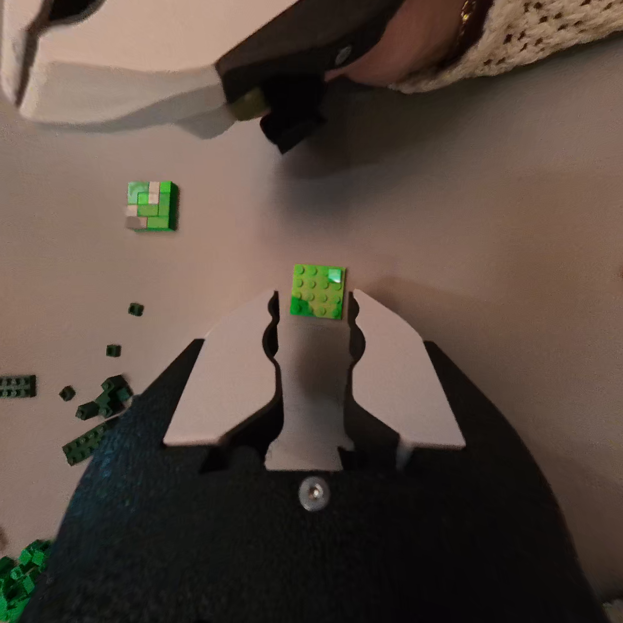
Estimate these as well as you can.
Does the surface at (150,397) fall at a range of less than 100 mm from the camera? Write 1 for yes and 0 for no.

1

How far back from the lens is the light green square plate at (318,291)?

16.2 cm

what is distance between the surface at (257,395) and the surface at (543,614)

6.3 cm

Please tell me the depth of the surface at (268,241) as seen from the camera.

17.1 cm

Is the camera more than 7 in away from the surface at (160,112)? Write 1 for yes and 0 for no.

0

